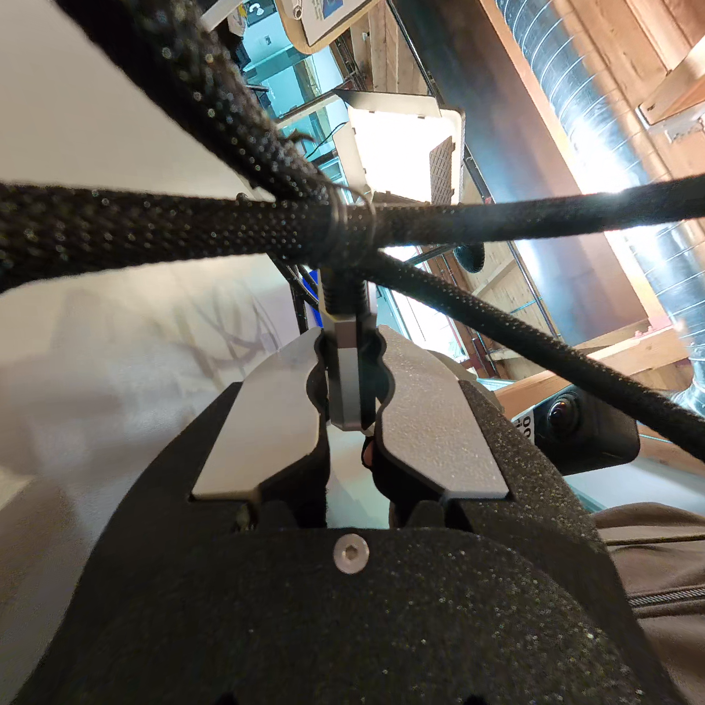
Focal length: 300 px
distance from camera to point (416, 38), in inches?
~105.7 in
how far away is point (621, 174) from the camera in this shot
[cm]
~148.1 cm
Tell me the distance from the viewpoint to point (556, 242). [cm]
~208.3 cm
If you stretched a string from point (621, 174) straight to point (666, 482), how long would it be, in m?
~2.489 m
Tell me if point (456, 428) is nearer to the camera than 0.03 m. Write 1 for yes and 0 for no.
0
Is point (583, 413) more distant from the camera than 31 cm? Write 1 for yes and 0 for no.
0
